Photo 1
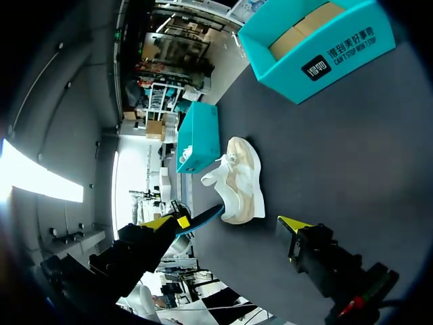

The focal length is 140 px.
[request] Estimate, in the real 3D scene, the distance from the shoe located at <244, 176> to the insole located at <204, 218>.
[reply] About 0.16 metres.
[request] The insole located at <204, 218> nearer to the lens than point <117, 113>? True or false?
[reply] True.
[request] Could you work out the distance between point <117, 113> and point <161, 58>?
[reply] Around 2.49 metres.
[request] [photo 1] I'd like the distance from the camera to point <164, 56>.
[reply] 3.40 metres, roughly.
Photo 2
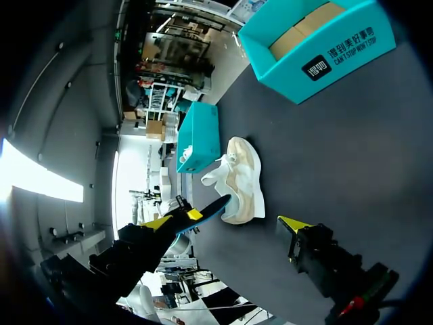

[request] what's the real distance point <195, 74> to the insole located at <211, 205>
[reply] Close to 3.56 metres.
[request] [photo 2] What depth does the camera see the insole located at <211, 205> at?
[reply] It's 0.39 metres away.
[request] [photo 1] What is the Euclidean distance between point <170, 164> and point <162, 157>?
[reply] Roughly 2.28 metres.
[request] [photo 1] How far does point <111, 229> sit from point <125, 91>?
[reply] roughly 4.62 metres
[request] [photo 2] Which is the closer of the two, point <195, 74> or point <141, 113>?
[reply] Point <195, 74>, I think.
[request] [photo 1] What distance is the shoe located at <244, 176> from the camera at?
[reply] Looks like 0.40 metres.
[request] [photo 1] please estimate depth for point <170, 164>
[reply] I'd estimate 2.19 metres.
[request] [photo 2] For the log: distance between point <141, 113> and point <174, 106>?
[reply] It comes to 1.48 metres.
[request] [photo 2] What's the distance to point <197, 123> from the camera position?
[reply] About 0.64 metres.
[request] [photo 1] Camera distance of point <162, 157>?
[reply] It's about 4.17 metres away.
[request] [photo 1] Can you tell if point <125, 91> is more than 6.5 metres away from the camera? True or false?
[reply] False.
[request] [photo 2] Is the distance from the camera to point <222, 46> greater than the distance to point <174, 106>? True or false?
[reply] False.
